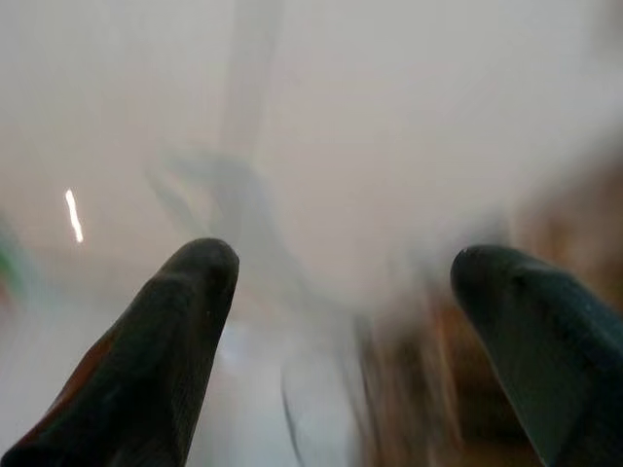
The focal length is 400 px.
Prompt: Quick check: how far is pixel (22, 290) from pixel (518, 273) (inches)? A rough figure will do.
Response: 39

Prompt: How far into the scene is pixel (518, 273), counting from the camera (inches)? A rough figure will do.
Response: 3

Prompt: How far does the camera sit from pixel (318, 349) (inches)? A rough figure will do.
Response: 35

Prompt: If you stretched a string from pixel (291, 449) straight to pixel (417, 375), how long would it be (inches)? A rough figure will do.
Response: 12

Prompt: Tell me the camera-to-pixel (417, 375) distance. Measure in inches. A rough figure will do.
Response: 30

